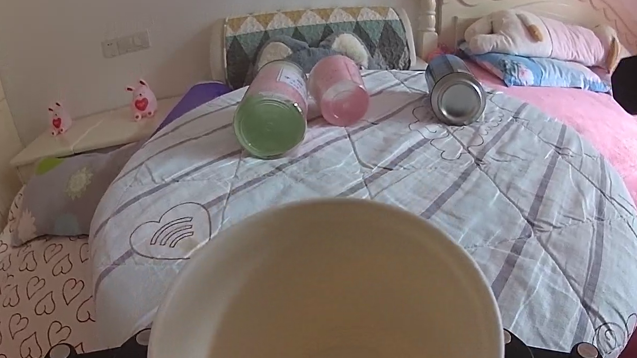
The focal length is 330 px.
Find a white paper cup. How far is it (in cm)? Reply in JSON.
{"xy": [326, 348], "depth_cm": 8.3}
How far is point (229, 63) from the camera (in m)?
1.065
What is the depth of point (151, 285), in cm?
17.5
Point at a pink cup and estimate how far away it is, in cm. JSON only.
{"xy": [335, 80], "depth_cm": 33.0}
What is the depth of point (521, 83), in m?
0.935
